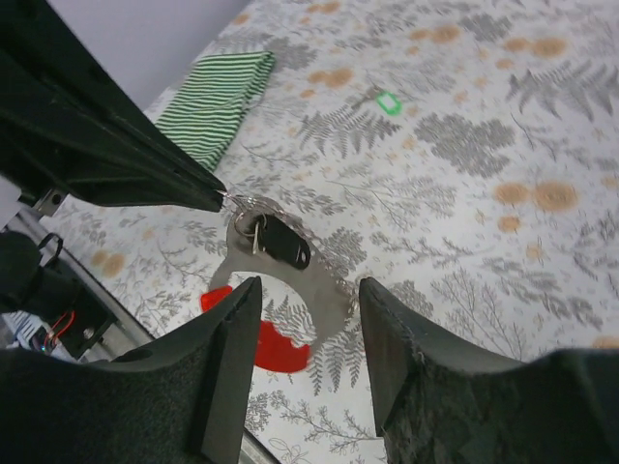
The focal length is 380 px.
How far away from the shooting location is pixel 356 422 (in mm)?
346

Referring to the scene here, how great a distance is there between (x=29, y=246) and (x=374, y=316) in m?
0.511

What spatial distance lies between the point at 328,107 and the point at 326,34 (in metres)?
0.199

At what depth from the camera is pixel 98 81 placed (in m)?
0.172

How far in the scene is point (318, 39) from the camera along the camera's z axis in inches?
26.77

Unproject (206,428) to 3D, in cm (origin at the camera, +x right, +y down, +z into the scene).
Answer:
(-2.1, 3.8, 7.4)

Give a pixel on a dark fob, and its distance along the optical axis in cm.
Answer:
(281, 242), 23.1 cm

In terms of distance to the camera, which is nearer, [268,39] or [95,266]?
[95,266]

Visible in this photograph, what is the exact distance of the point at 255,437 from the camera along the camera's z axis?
1.211 feet

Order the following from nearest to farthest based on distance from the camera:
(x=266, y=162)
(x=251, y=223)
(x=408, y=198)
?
1. (x=251, y=223)
2. (x=408, y=198)
3. (x=266, y=162)

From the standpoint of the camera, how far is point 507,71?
49.6cm

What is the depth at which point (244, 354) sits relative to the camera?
11.2 cm

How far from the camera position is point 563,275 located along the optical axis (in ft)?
1.147

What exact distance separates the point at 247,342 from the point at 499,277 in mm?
323

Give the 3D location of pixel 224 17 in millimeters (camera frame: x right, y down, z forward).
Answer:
(-207, -515, 884)

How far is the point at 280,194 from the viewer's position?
20.46 inches

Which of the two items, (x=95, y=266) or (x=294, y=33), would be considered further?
(x=294, y=33)

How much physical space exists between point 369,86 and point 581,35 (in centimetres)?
27.8
